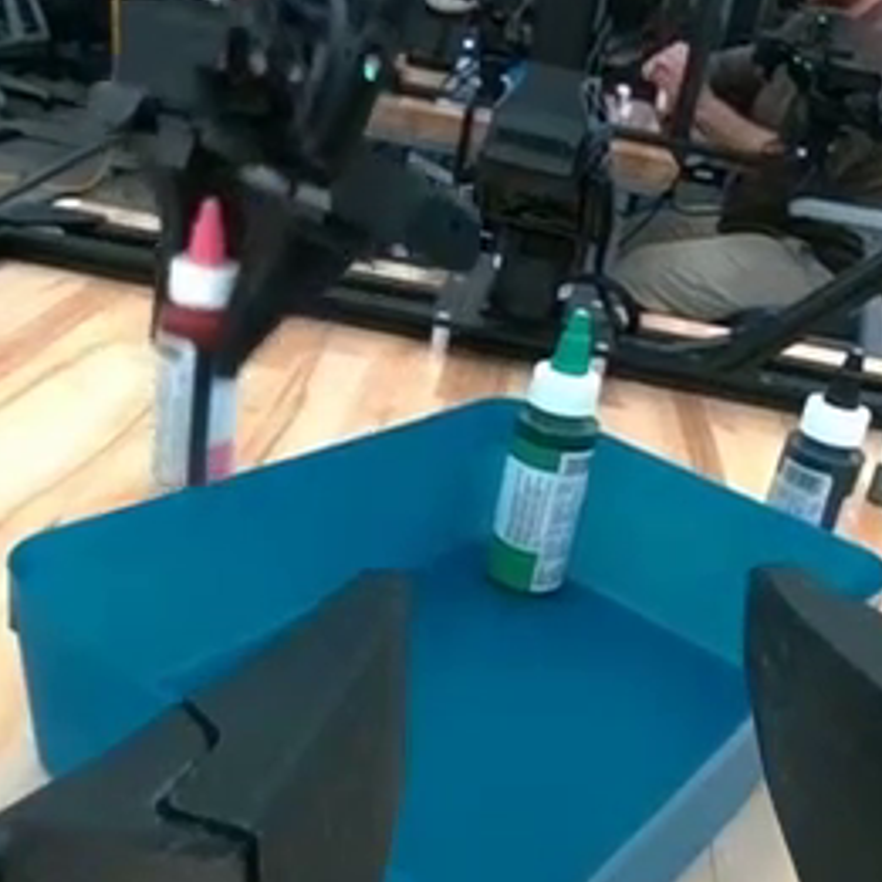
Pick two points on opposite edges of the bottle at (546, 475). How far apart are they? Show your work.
Real span ≈ 11.9 cm
Edge pixels: (520, 588), (584, 311)
Span in the image = √((584 − 520)² + (588 − 311)²) = 284 px
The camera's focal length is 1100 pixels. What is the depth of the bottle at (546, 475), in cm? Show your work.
Depth = focal length × real span / span in the image = 1100 × 11.9 / 284 = 46.1 cm
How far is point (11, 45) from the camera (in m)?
4.05
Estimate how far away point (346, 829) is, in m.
0.08
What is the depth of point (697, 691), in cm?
42.3
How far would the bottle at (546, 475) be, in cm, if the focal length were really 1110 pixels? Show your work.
Depth = focal length × real span / span in the image = 1110 × 11.9 / 284 = 46.5 cm
